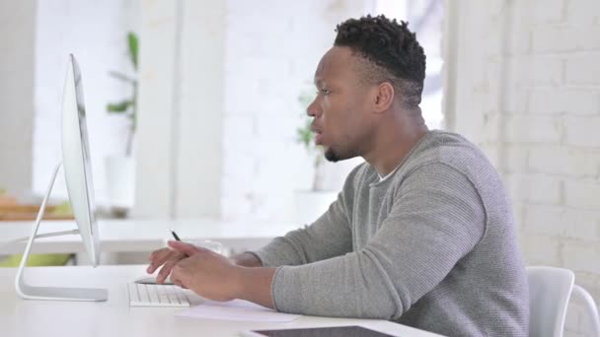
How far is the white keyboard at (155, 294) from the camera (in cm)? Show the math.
Endpoints: (128, 294), (187, 296)
Physical size: about 11.1 cm
Apparent size = sqrt((187 - 128)^2 + (296 - 294)^2) = 59 px
Focal length: about 1440 px
Distance = focal length * physical size / apparent size = 1440 * 11.1 / 59 = 270.9 cm
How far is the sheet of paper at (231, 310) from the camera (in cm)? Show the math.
Endpoints: (182, 311), (299, 316)
Physical size: about 20.7 cm
Apparent size = sqrt((299 - 182)^2 + (316 - 311)^2) = 117 px
Distance = focal length * physical size / apparent size = 1440 * 20.7 / 117 = 254.8 cm
